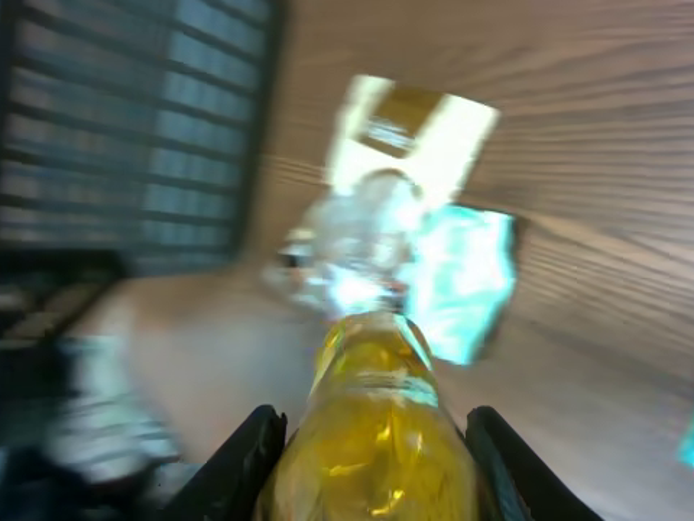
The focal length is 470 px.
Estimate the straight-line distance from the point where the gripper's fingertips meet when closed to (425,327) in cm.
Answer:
26.1

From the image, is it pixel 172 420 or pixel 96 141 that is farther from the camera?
pixel 172 420

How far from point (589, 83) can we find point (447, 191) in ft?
0.41

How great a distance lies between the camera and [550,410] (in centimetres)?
30.8

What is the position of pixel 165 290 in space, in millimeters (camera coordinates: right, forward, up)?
(-279, 755, -46)

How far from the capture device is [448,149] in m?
0.36

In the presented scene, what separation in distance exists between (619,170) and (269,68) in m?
0.40

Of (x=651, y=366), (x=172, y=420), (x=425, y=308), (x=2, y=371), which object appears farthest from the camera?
(x=172, y=420)

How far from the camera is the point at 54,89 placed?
1.284 ft

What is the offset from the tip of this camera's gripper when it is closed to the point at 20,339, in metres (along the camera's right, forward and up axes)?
(-0.149, 0.122, 0.000)

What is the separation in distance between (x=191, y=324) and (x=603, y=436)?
55.7 centimetres

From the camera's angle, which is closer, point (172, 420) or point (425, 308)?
point (425, 308)

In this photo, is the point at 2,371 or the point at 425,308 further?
the point at 425,308

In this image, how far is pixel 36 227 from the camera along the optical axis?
0.41 metres

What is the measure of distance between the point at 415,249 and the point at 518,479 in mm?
307

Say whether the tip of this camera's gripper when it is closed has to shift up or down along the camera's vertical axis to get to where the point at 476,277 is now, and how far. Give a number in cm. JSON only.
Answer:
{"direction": "up", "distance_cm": 2.2}

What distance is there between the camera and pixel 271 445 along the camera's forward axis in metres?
0.08

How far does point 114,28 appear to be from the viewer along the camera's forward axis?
413 mm

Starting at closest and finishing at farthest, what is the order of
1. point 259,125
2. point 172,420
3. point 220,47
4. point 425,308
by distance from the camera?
point 425,308 < point 220,47 < point 259,125 < point 172,420

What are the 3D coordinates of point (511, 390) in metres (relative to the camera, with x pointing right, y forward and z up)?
(0.119, 0.330, -0.094)

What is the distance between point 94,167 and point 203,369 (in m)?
0.33

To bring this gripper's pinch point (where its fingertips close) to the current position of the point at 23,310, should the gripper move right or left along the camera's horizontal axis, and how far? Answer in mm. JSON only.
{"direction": "left", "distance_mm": 149}

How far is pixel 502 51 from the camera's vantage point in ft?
1.15

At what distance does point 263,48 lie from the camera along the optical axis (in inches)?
20.66

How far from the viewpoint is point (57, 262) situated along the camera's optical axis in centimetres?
22.8

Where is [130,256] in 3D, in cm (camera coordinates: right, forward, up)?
(-20.9, 47.5, 0.4)

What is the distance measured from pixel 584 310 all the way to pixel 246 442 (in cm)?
27.9
